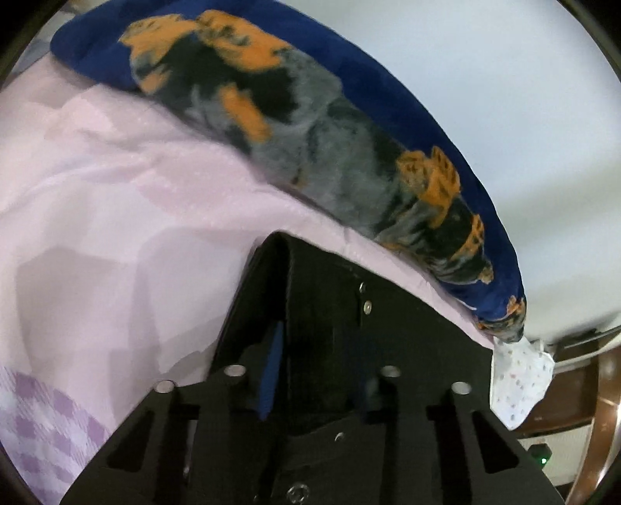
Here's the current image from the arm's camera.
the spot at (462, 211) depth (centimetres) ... 18
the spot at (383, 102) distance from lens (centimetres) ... 13
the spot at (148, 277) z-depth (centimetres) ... 11
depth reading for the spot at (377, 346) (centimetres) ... 18
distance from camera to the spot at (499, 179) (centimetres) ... 26
